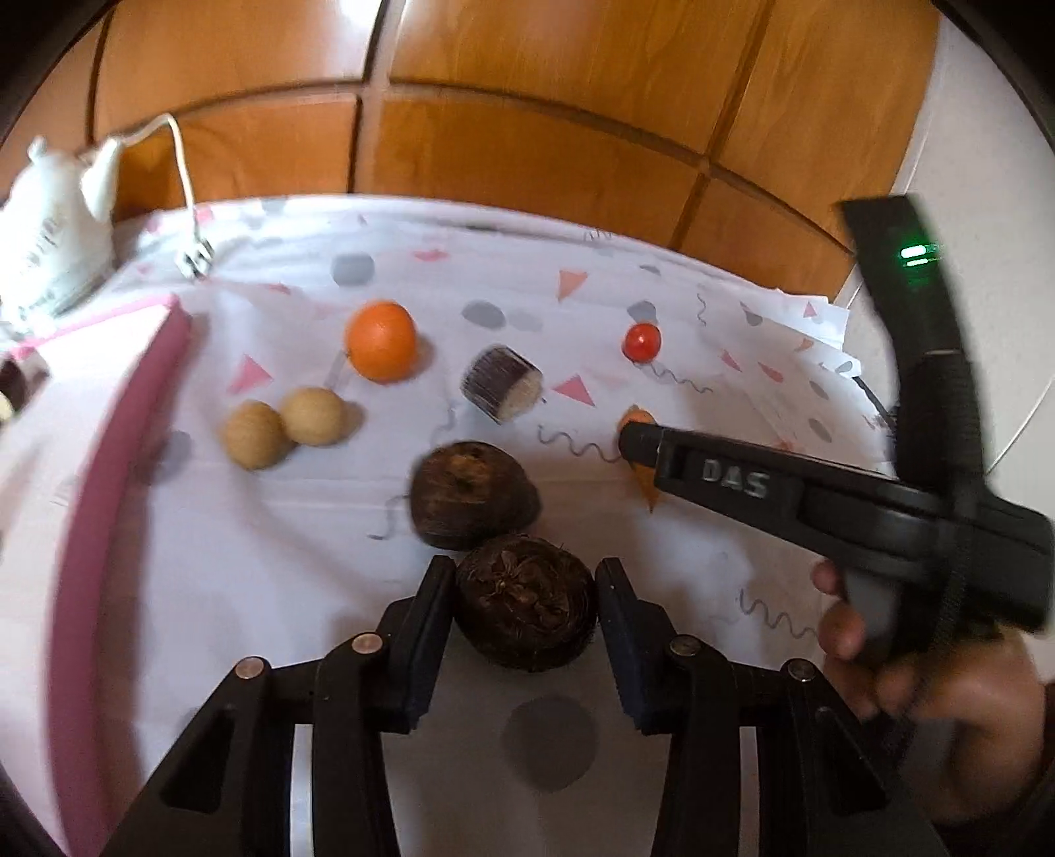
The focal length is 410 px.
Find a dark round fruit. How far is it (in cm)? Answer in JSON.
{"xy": [526, 610], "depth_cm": 9.3}
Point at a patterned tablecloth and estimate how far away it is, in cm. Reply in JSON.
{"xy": [264, 561], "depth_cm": 11.9}
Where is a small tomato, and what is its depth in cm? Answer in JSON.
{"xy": [641, 341], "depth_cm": 26.9}
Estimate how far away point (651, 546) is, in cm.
17.1
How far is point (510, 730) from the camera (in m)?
0.104
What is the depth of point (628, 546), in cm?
16.8
